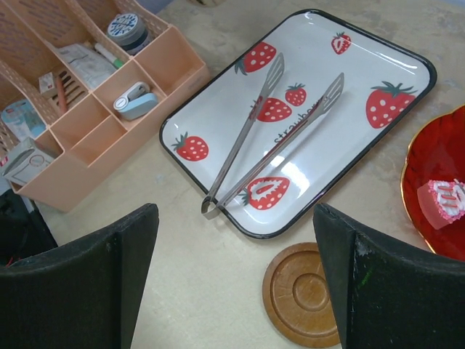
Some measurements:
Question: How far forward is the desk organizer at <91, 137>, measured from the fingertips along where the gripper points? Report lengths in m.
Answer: 0.237 m

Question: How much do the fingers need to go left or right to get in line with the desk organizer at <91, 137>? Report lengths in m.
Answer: 0.221 m left

